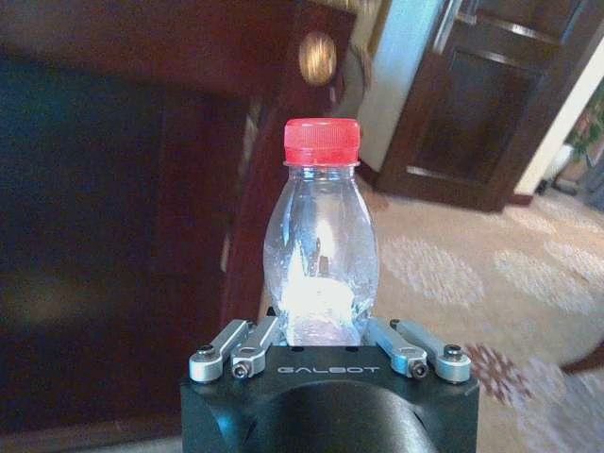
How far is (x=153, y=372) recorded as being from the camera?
75.1cm

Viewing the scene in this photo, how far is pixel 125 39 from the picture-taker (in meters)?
0.341

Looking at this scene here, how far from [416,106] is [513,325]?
113.6cm

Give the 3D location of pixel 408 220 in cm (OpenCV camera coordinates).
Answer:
(56.1, -4.4, 188.5)

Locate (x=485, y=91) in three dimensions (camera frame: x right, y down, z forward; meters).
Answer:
(0.953, -0.702, 1.865)

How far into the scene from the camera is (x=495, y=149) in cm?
204.5

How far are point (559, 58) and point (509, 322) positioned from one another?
1390mm

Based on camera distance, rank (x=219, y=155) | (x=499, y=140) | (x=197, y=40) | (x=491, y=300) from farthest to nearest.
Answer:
(x=499, y=140)
(x=491, y=300)
(x=219, y=155)
(x=197, y=40)

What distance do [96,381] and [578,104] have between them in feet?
8.930

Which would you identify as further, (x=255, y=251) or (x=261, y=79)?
(x=255, y=251)

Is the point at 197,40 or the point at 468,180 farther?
the point at 468,180

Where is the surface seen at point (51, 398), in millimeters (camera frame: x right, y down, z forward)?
(-445, 307, 660)

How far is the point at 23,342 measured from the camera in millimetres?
729

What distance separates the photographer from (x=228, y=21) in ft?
1.173

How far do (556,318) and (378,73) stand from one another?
1.546m

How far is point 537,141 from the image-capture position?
2.066 m

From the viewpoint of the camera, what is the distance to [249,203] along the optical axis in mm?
548

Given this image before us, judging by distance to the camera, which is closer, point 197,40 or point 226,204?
point 197,40

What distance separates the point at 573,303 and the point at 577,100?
1299 millimetres

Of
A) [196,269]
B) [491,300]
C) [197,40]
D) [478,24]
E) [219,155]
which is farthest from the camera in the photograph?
[478,24]

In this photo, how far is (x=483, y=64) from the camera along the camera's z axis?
179.3 centimetres

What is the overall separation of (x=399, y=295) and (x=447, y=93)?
1141mm

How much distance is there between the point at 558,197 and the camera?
3025mm
